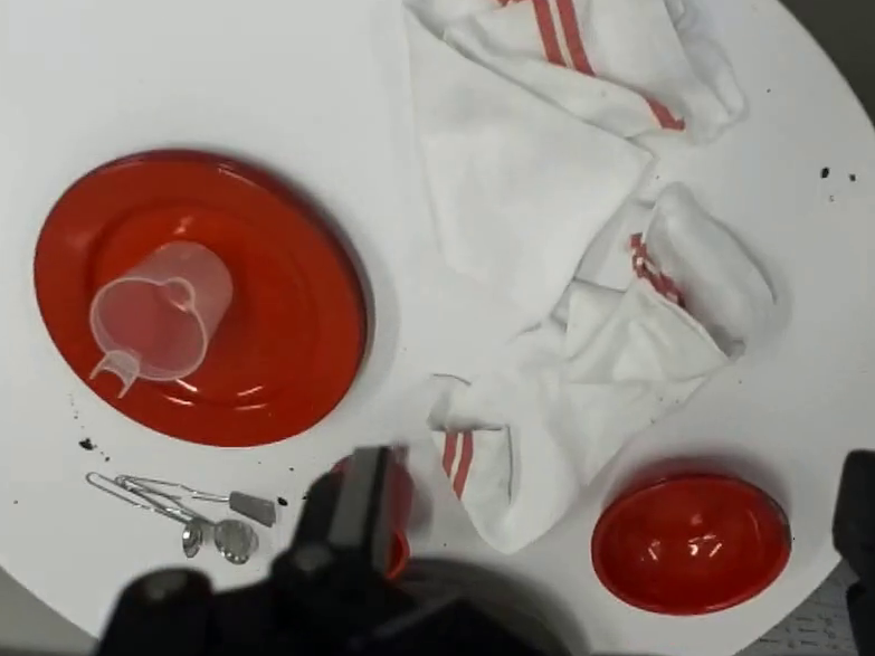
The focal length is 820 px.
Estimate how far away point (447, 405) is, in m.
0.70
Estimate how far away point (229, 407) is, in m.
0.70
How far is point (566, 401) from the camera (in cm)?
65.6
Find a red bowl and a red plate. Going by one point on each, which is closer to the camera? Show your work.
Red bowl: at (690, 545), depth ~ 72.5 cm
Red plate: at (288, 328), depth ~ 65.7 cm
Compare the depths: 65.7 < 72.5
Closer to the camera: red plate
